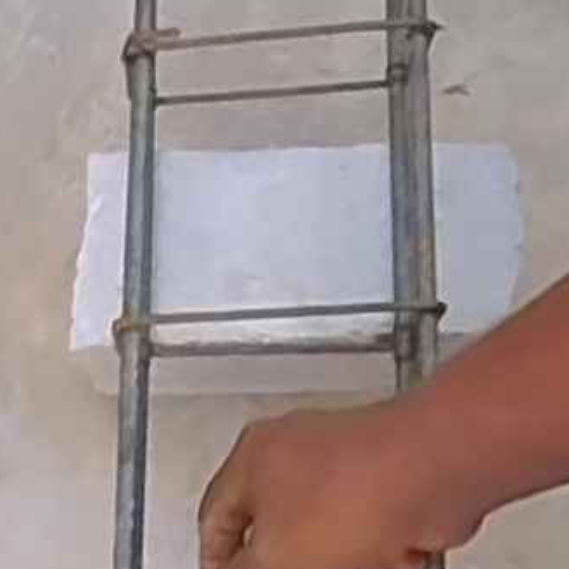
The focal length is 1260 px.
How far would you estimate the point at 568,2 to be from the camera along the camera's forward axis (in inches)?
32.48

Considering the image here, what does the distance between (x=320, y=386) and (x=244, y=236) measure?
0.476 feet

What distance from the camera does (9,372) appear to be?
0.740 meters

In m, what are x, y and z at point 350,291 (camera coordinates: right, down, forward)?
(0.032, 0.003, 0.627)

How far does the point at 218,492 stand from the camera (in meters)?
0.538

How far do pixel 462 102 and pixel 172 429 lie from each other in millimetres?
283

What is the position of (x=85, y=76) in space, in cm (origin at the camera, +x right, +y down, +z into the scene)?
(-12.9, -13.5, 80.9)

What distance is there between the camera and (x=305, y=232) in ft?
2.087

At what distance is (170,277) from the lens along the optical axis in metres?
0.621

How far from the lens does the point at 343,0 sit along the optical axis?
85.2cm

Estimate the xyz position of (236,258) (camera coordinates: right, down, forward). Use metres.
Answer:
(-0.024, -0.013, 0.628)

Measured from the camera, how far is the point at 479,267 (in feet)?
2.096

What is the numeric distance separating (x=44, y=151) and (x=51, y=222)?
1.96 inches

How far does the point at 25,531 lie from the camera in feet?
2.442

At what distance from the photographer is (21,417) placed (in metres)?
0.741
